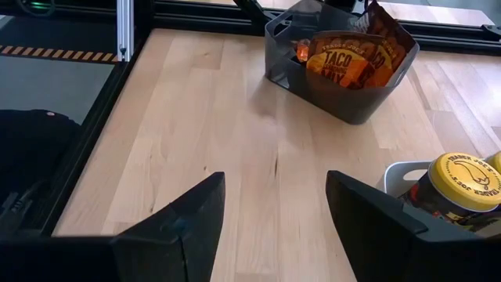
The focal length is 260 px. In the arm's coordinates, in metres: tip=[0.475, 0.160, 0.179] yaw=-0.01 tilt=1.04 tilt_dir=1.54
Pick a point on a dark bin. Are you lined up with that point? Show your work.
Dark bin: pixel (344, 103)
Spot straight below the gripper: (253, 275)
Offset right in the image ≈ 0.126 m
Offset up in the image ≈ 0.210 m
Image right, in the arm's axes = (cos(yaw), sin(yaw)) = (cos(-0.01), sin(-0.01)) = (1.000, -0.010)
Image up, in the arm's axes = (-sin(yaw), cos(yaw)) = (0.010, 1.000)
Move = offset right × image right + offset up × image up = 0.126 × (1.000, -0.010) + 0.210 × (0.010, 1.000) = (0.128, 0.209) m
Goal = tip + move = (0.475, 0.160) + (0.128, 0.209) = (0.603, 0.369) m
Length of the move = √(0.128² + 0.209²) = 0.245 m
Lined up (within 0.02 m)? 0.245 ≥ 0.02, so no
